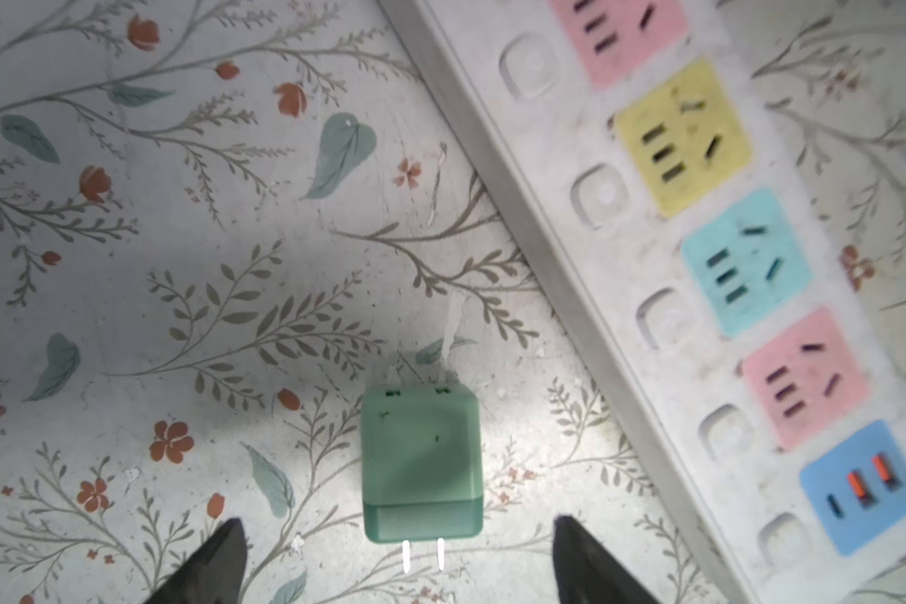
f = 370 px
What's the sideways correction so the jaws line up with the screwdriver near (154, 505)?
not found
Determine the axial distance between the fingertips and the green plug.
2.9 cm
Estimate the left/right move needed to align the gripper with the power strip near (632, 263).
right 7.4 cm
